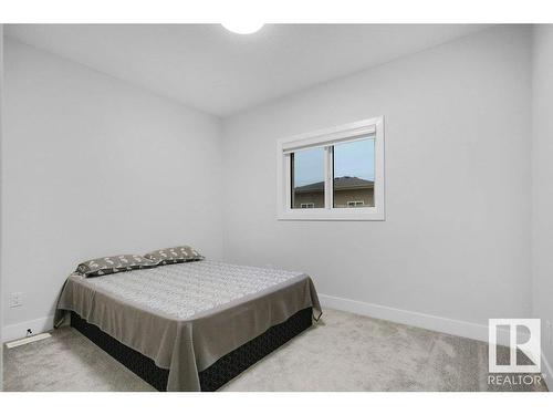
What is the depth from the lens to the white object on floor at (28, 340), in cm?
249.1
